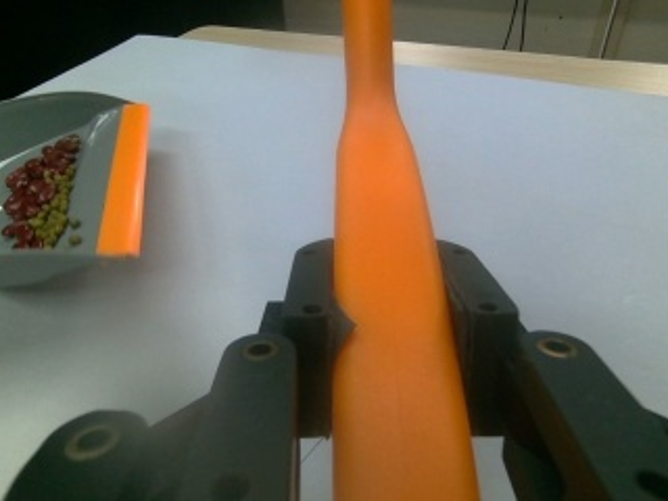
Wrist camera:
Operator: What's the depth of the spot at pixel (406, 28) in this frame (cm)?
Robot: ~140 centimetres
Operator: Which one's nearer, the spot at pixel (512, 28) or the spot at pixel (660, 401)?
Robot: the spot at pixel (660, 401)
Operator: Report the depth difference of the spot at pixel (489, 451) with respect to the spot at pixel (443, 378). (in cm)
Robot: ~8 centimetres
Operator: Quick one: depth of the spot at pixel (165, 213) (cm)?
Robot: ~28 centimetres
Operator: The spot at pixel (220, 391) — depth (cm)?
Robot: ~6 centimetres
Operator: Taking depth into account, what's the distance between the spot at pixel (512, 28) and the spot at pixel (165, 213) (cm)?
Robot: ~130 centimetres
